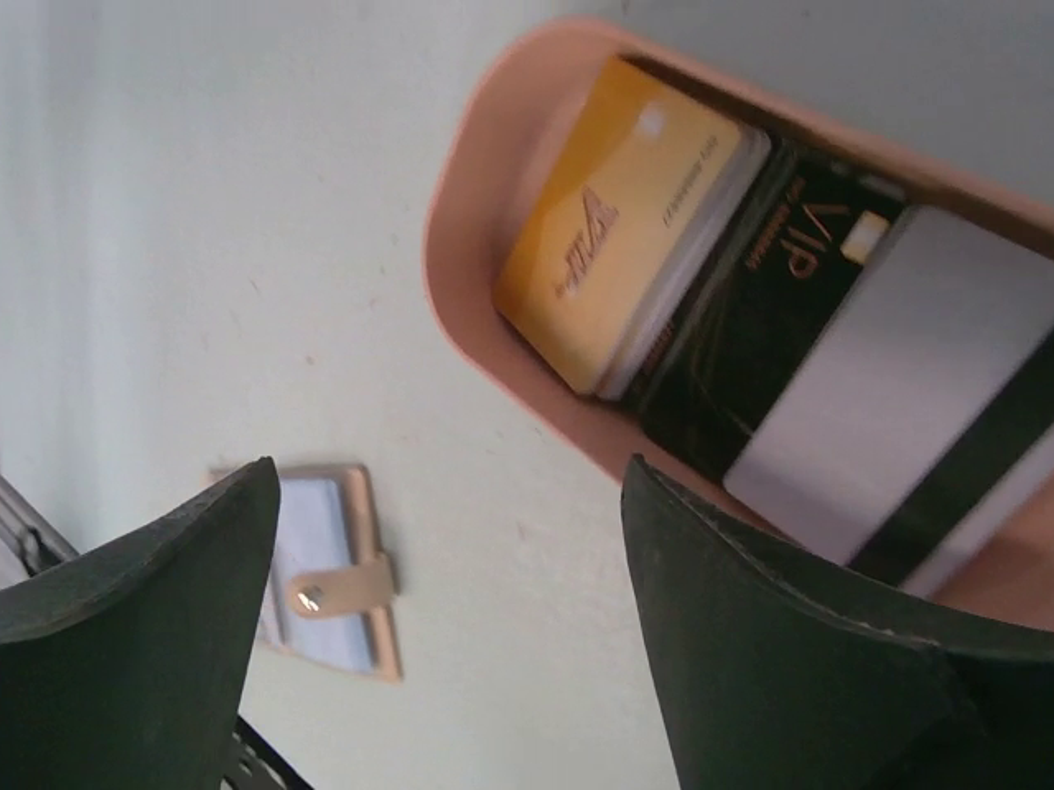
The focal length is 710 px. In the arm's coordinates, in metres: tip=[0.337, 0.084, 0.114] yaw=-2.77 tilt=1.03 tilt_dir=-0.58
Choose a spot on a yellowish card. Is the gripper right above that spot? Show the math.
Yellowish card: at (651, 147)
Spot straight below the gripper: (656, 425)
Error right in the image: about 0.002 m
Error up in the image: about 0.079 m
Image right, in the arm's axes = (cos(yaw), sin(yaw)) = (cos(-2.77), sin(-2.77)) = (-0.932, -0.363)
Image up, in the arm's axes = (-sin(yaw), cos(yaw)) = (0.363, -0.932)
Move = error right * image right + error up * image up = 0.002 * (-0.932, -0.363) + 0.079 * (0.363, -0.932) = (0.027, -0.074) m
New position = tip + move = (0.337, 0.084) + (0.027, -0.074) = (0.364, 0.010) m
Distance to move = sqrt(0.027^2 + (-0.074)^2) = 0.079 m
Lined up (within 0.02 m)? 0.079 >= 0.02, so no
